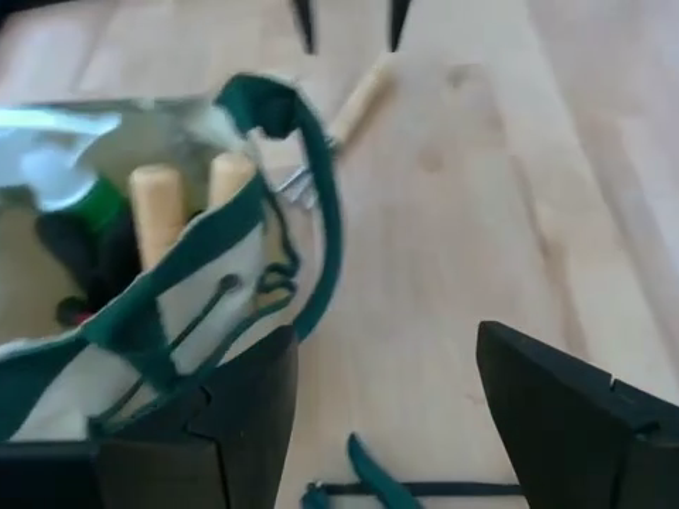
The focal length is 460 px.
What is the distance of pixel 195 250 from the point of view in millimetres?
160

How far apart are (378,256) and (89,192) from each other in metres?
0.167

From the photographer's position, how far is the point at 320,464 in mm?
238

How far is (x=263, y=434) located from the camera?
7.7cm

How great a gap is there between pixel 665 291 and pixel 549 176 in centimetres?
9.8

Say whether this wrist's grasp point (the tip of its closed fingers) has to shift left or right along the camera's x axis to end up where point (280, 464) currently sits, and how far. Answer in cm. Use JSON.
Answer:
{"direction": "left", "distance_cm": 2.2}

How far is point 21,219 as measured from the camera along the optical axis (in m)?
0.198

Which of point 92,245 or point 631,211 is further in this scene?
point 631,211

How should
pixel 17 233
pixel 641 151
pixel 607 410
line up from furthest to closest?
pixel 641 151 > pixel 17 233 > pixel 607 410

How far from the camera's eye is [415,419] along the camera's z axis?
0.241 meters

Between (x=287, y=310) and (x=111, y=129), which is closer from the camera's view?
(x=111, y=129)

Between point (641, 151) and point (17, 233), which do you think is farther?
point (641, 151)

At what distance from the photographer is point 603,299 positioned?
256 mm

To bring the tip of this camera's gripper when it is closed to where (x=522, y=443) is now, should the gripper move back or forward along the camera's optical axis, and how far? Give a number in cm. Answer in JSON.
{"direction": "back", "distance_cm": 2.4}

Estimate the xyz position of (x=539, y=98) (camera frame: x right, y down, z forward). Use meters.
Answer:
(0.147, -0.115, 0.334)

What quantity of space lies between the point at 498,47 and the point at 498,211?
15.8cm

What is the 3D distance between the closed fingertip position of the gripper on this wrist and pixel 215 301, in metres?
0.086

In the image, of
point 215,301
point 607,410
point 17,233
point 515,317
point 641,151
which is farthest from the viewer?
point 641,151

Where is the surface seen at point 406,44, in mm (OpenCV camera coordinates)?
(56, -176, 384)

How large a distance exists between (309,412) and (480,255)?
0.138 metres

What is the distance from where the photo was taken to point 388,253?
0.958 ft

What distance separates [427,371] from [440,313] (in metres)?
0.035

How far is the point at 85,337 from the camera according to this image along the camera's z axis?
14.9 centimetres

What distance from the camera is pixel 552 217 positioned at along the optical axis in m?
0.286

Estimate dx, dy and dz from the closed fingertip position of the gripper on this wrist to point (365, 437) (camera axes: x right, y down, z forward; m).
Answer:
(0.003, 0.077, 0.132)

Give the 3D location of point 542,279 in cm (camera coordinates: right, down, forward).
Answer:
(11.9, 1.4, 26.7)

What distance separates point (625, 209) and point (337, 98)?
22.1 cm
